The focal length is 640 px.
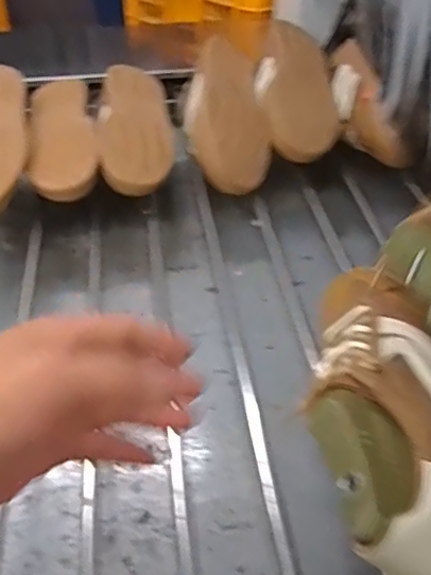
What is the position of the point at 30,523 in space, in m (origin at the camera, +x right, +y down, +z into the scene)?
(-0.145, 0.184, 0.499)

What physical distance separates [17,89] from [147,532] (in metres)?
0.53

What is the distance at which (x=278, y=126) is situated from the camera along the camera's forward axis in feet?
2.53

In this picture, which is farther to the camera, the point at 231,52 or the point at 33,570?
the point at 231,52

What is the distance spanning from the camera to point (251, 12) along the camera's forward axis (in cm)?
116.3

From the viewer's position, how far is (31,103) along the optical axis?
0.81 metres

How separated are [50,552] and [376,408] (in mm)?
265

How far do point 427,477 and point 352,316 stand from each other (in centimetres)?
16.2

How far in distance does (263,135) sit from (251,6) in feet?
1.72

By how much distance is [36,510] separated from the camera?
0.51m

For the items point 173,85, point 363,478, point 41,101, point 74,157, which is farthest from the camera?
point 173,85

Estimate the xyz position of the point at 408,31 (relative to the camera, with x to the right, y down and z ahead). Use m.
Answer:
(0.197, -0.262, 0.644)

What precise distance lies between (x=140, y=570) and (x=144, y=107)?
1.739 feet

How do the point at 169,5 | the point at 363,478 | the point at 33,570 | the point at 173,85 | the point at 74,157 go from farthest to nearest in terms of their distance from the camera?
1. the point at 169,5
2. the point at 173,85
3. the point at 74,157
4. the point at 33,570
5. the point at 363,478

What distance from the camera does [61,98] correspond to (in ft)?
2.64

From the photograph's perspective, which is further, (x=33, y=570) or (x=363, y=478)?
(x=33, y=570)

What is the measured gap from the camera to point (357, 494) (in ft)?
1.24

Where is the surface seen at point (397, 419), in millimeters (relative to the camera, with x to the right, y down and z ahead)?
(117, 85, 414)

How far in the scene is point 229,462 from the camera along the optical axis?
0.54 metres

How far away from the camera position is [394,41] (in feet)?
2.21

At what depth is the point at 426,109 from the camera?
645 millimetres

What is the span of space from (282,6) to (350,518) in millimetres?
956
